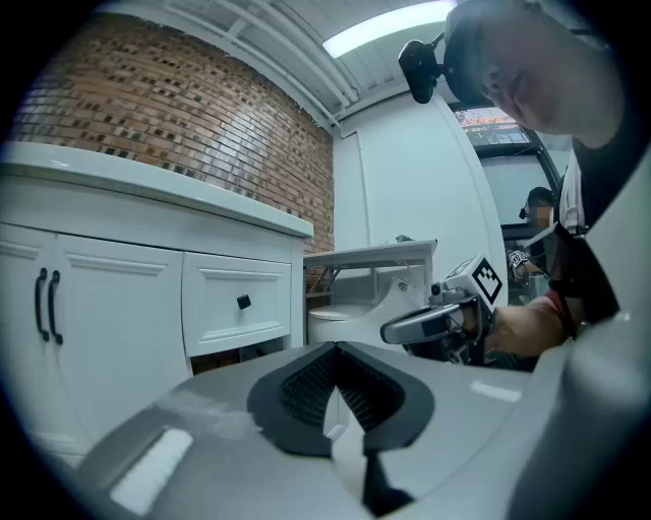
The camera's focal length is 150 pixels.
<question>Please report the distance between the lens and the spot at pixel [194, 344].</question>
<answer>23.6cm.</answer>
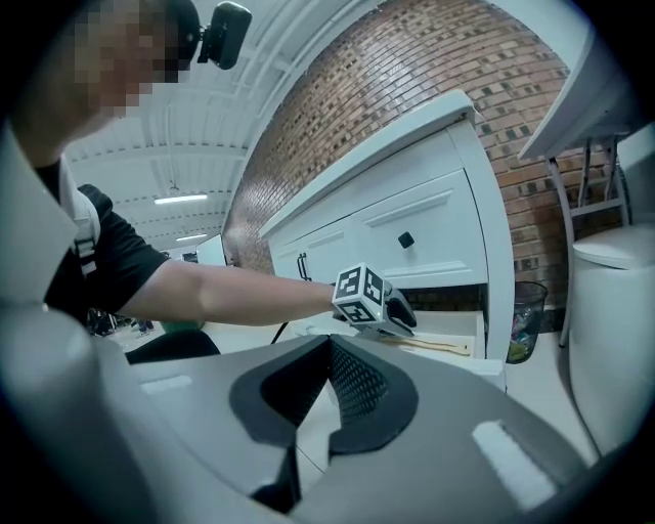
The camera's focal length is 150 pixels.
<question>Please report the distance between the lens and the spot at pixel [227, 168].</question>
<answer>260.0cm.</answer>
